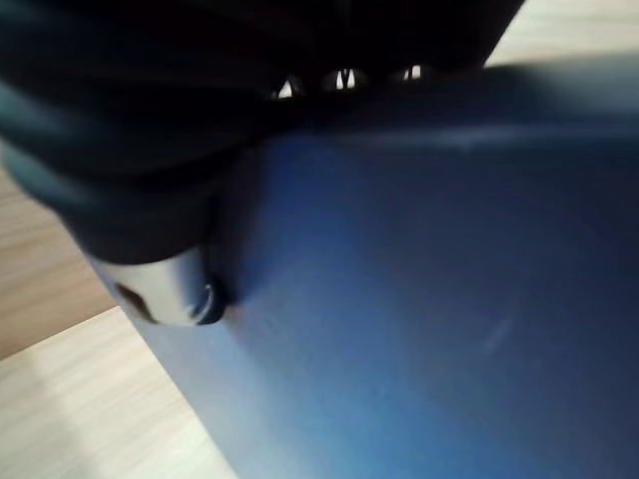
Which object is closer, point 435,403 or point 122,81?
point 122,81

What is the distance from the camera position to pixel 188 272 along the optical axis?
8.9 centimetres

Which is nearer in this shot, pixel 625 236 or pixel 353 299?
pixel 625 236

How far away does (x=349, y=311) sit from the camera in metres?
0.072

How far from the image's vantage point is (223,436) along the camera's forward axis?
17.5 cm

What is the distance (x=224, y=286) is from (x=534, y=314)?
82 millimetres

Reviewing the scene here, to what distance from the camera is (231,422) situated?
156 mm

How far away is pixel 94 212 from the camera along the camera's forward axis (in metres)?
0.062

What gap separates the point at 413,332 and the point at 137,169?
6.1 cm

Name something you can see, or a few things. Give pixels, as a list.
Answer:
- folder (420, 301)

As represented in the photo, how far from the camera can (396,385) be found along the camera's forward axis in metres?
0.073

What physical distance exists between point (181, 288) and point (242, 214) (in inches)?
1.22

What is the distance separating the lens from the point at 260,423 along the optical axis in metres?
0.132

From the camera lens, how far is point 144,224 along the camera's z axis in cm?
7.0

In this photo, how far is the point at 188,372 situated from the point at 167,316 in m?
0.084

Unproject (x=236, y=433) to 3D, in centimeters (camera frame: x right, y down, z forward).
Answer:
(-4.3, 10.0, 15.8)

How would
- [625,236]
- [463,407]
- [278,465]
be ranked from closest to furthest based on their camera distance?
[625,236], [463,407], [278,465]

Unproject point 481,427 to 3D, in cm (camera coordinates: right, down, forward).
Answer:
(3.2, 3.7, 6.3)
